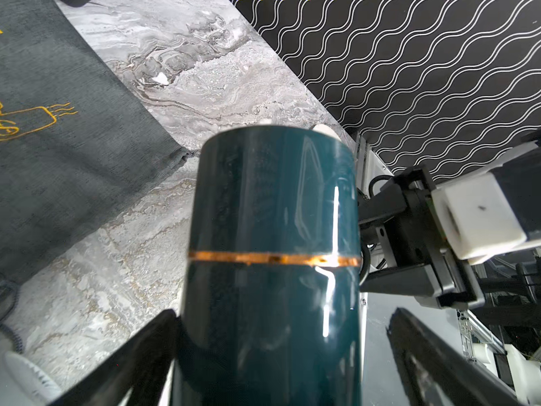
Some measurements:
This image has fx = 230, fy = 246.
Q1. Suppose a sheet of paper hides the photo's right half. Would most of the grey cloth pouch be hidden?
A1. no

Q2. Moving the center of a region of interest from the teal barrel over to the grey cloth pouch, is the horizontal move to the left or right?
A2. left

